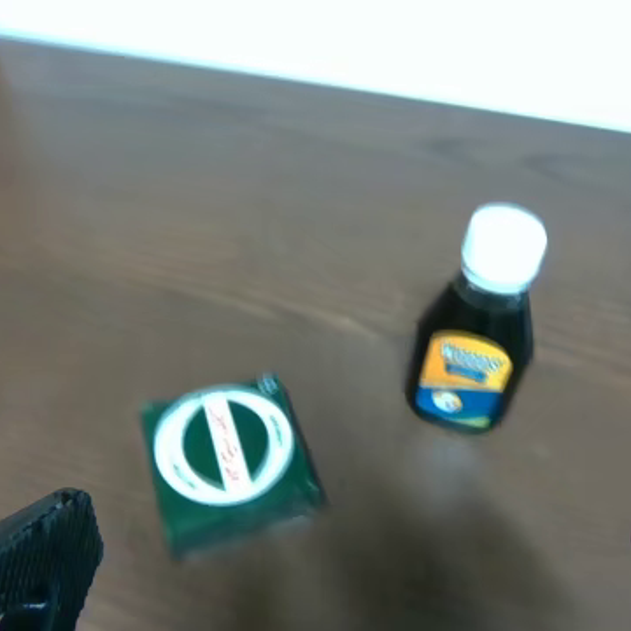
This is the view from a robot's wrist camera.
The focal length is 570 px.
When a scanner sweeps this picture from top to bottom, does it reach the white cap at (507, 235) earlier than the dark bottle at (472, 356)?

Yes.

Would tapping the dark bottle at (472, 356) from the right move it closer to the middle of the image?

Yes.

Which direction, right or left, do you sweep the white cap at (507, 235) to get it farther from the gripper, as the camera sees it?

Right.

